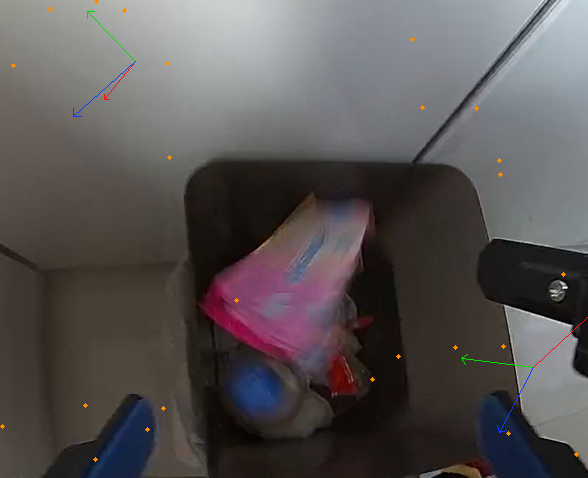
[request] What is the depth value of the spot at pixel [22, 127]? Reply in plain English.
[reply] The range from the camera to the spot at pixel [22, 127] is 21.2 centimetres.
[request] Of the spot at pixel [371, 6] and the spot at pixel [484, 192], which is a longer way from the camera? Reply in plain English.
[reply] Of the spot at pixel [371, 6] and the spot at pixel [484, 192], the more distant from the viewpoint is the spot at pixel [484, 192].
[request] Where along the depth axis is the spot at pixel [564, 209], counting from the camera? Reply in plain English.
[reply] The distance between the lens and the spot at pixel [564, 209] is 42.7 centimetres.
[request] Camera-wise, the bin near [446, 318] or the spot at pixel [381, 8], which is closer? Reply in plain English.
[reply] Between the bin near [446, 318] and the spot at pixel [381, 8], the one more in the foreground is the spot at pixel [381, 8].
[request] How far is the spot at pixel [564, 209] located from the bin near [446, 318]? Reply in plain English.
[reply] The 3D distance between the spot at pixel [564, 209] and the bin near [446, 318] comes to 22.2 centimetres.
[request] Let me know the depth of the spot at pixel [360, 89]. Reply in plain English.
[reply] The spot at pixel [360, 89] has a depth from the camera of 21.8 centimetres.
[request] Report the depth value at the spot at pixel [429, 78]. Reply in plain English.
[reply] The image puts the spot at pixel [429, 78] at a depth of 20.9 centimetres.
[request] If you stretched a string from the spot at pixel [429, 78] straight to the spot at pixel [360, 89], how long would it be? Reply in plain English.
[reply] In the real scene, the spot at pixel [429, 78] and the spot at pixel [360, 89] are separated by 3.5 centimetres, point to point.
